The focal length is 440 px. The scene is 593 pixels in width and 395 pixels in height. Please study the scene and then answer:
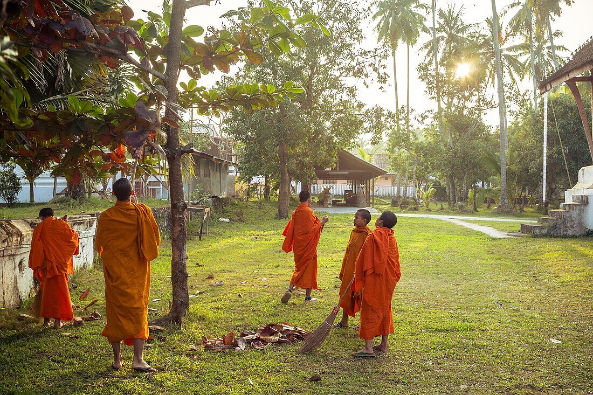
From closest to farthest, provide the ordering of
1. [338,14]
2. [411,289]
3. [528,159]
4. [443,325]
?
[443,325] → [411,289] → [338,14] → [528,159]

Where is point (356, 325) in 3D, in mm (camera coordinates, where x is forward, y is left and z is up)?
(6148, -839, -1808)

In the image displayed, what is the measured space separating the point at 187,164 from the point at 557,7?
3245 cm

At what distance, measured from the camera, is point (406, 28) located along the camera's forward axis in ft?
127

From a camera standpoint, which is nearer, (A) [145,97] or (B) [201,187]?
(A) [145,97]

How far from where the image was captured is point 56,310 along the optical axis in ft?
18.6

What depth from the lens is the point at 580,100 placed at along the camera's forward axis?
13.8 m

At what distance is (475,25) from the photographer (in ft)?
115

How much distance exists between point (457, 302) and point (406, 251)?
5.56 meters

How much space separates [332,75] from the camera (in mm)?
21906

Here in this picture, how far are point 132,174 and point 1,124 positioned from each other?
4.66ft

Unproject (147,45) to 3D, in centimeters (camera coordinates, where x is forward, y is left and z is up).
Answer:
(570, 194, 199)

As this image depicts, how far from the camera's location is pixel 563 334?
5520mm

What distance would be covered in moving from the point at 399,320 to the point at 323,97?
17582 mm

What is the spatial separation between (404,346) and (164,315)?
3.35 m

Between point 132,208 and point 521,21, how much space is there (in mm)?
36006

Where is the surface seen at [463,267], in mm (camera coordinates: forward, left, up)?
(10195, -3911, -1638)

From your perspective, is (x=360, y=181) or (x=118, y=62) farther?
(x=360, y=181)

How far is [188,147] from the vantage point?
5.77 m

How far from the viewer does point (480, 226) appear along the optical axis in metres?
18.5

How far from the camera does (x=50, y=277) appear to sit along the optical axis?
19.0 feet

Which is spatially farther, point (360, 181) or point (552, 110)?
point (360, 181)

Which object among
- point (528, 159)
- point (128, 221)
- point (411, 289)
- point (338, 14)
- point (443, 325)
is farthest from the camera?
point (528, 159)
